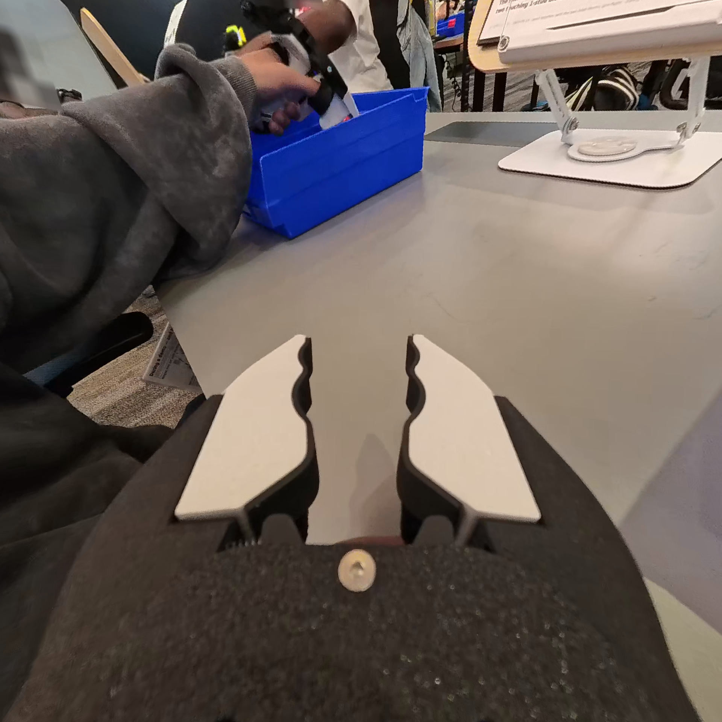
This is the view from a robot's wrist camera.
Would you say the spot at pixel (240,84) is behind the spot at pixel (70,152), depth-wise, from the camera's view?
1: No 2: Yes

2

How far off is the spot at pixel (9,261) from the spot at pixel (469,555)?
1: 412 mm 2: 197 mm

1

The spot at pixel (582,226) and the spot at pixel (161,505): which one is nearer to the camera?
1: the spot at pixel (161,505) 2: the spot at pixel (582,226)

1

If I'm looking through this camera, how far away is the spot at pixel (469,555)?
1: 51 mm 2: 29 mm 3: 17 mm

1

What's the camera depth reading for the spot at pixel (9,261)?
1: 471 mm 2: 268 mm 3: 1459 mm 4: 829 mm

2

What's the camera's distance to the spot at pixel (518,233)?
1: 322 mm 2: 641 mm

1

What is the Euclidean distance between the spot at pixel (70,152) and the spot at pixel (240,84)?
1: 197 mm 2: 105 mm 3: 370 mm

1

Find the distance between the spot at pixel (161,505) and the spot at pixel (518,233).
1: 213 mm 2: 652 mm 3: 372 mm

3

